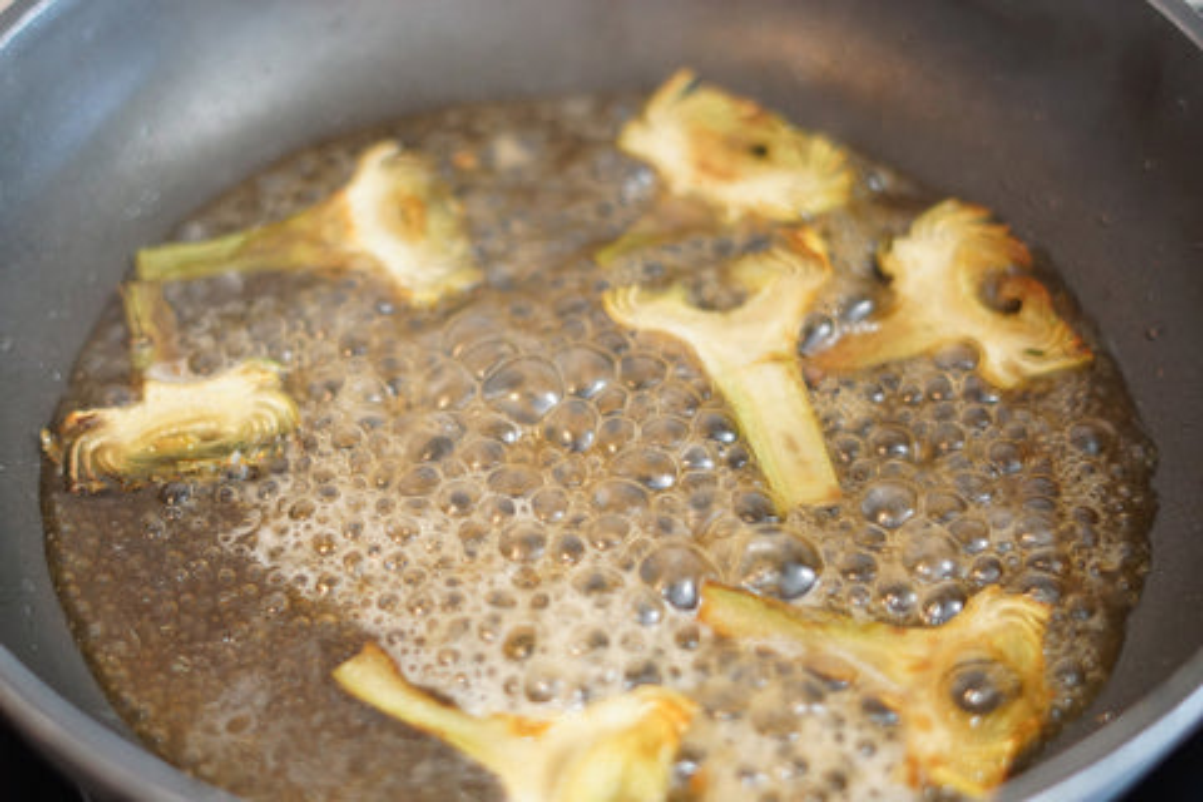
How far away from the viewer does the small bubble at (x=525, y=389) sit?
[a] 719 millimetres
[b] 400 millimetres
-> [b] 400 millimetres
Taking depth into account, what's the distance between the artichoke piece at (x=349, y=234) and the small bubble at (x=525, y=389)?
[a] 35 millimetres
[b] 20 millimetres
[c] 102 millimetres
[d] 60 millimetres
-> [d] 60 millimetres
I'm wondering whether the small bubble at (x=525, y=389) is less wide than 30 millimetres.
[a] No
[b] Yes
-> [b] Yes
Along its longest axis, how long is the artichoke piece at (x=349, y=234)?
[a] 140 millimetres
[b] 279 millimetres
[c] 70 millimetres
-> [c] 70 millimetres
